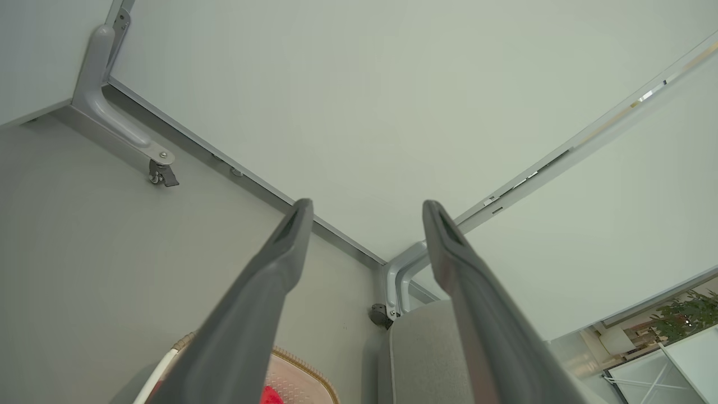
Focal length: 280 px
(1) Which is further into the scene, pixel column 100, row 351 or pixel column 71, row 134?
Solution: pixel column 71, row 134
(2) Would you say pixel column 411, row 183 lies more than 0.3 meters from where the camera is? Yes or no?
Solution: yes
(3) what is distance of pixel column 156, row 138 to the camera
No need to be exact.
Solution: 0.69 meters
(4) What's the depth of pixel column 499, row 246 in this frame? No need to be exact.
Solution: 0.93 meters
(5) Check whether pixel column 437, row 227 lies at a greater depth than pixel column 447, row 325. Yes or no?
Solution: no
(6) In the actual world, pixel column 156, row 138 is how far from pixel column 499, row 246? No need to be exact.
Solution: 1.08 meters
